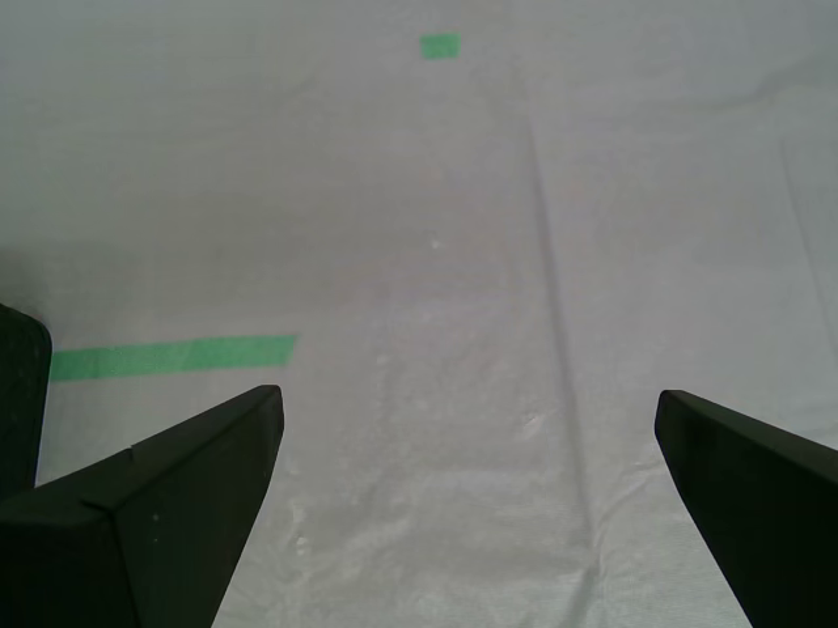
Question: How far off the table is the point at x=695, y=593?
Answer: Its height is 0.000 m.

